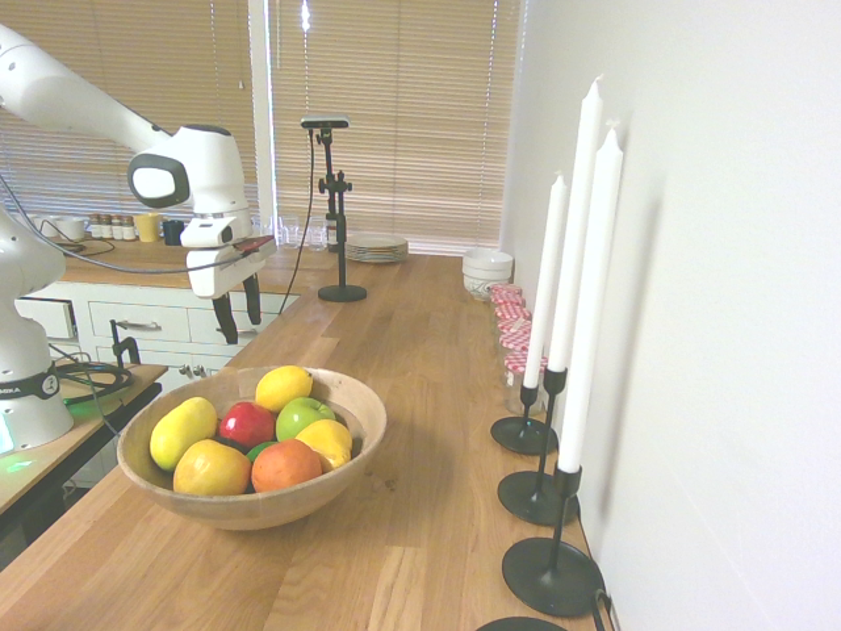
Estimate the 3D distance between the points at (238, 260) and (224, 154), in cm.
17.3
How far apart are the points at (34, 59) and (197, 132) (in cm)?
26.6
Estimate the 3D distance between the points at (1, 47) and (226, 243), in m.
0.419
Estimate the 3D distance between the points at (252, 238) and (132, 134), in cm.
26.6
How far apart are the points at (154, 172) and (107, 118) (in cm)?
18.7
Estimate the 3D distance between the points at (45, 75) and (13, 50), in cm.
5.1
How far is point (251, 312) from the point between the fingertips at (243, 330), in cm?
4.5
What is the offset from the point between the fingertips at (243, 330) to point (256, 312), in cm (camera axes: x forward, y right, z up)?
2.8, 1.5, 3.3
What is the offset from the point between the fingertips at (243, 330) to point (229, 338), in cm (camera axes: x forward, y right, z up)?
-4.6, -0.9, -1.2
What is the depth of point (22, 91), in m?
0.763
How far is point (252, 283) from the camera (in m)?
0.929
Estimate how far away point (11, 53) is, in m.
0.758
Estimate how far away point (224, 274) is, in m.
0.819
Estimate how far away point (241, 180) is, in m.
0.820
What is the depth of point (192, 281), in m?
0.788
